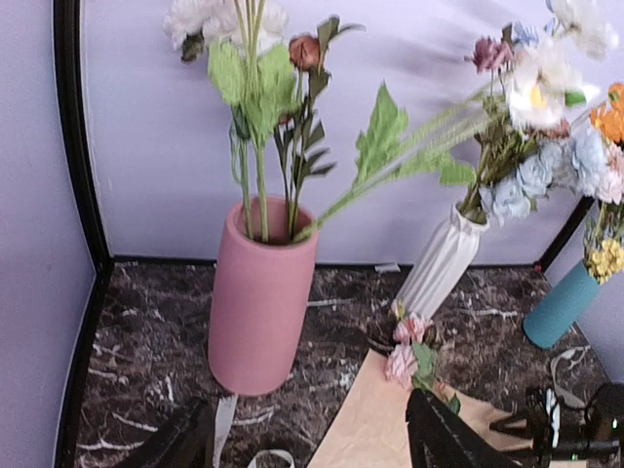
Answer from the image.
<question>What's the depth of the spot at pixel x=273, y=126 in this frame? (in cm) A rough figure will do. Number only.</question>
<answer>27</answer>
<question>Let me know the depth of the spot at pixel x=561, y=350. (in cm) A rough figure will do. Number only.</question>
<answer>60</answer>
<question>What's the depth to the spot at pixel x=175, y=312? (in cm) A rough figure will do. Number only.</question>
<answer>52</answer>
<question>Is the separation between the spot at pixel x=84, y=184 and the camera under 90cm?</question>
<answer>Yes.</answer>
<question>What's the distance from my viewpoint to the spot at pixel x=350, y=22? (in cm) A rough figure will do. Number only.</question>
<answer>40</answer>
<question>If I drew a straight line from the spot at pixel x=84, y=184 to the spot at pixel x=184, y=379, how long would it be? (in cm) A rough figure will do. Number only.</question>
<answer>35</answer>
